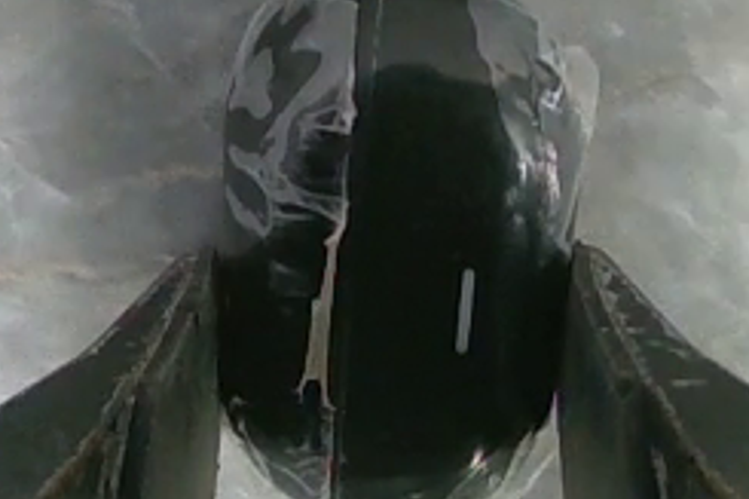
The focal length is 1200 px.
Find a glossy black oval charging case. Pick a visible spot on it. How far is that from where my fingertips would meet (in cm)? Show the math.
Where the fingertips would meet: at (398, 268), depth ≈ 14.9 cm
Glossy black oval charging case: at (405, 111), depth ≈ 12.0 cm
Forward = object depth - fingertip depth = 12.0 - 14.9 = -2.9 cm
Right of the fingertips ≈ 0.1 cm
Down from the fingertips ≈ -1.9 cm
Straight-line distance = √(forward² + right² + down²) = √((-2.9)² + 0.1² + (-1.9)²) = 3.5 cm
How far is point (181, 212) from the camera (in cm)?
15.1
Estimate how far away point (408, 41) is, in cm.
12.1
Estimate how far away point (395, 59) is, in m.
0.121
